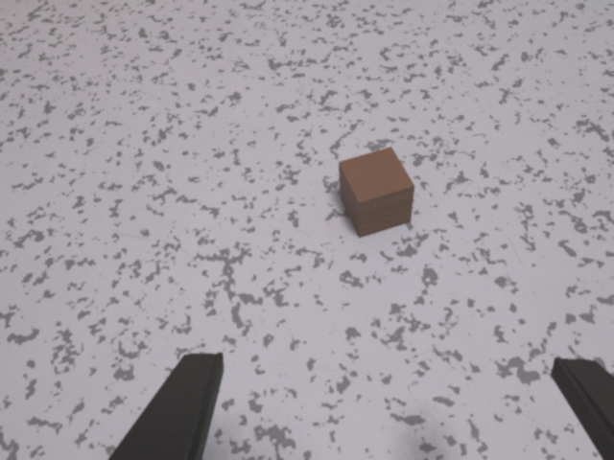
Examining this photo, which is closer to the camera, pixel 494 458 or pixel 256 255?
pixel 494 458

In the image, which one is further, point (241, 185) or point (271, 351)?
point (241, 185)

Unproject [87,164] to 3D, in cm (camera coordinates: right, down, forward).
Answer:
(-11.8, -3.5, 29.8)

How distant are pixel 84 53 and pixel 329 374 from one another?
271mm

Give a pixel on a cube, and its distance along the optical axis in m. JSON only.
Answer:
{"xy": [376, 192], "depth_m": 0.237}

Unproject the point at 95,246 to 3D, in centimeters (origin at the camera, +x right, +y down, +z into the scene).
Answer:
(-10.1, 0.8, 26.4)

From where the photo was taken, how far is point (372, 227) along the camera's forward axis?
0.825ft

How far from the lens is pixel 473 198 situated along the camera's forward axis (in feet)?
0.863

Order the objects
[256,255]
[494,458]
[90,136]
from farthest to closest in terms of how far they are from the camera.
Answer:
1. [90,136]
2. [256,255]
3. [494,458]

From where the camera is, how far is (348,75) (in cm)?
32.6

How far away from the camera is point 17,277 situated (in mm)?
257

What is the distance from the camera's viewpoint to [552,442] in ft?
0.640

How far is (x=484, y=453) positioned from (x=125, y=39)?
323 mm

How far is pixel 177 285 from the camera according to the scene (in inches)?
9.73

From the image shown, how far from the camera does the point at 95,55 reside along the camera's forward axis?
1.176ft

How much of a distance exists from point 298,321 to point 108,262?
9.5 centimetres

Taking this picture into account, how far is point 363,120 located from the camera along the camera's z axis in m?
0.302

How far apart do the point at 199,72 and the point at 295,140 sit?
88mm
